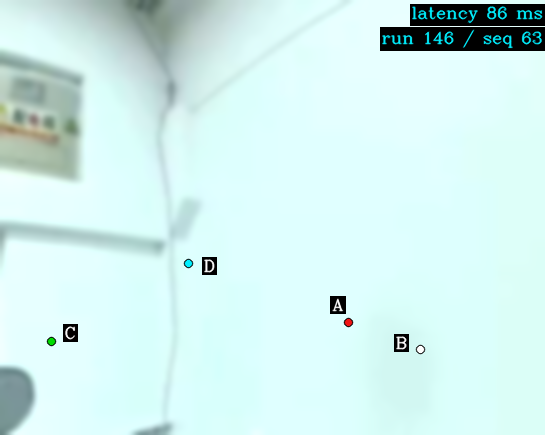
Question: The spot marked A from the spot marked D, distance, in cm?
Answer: 72.5

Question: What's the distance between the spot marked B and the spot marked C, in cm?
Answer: 108.4

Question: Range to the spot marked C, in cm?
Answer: 79.2

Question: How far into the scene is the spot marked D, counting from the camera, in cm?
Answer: 130.9

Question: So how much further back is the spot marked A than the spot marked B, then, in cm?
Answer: 12.5

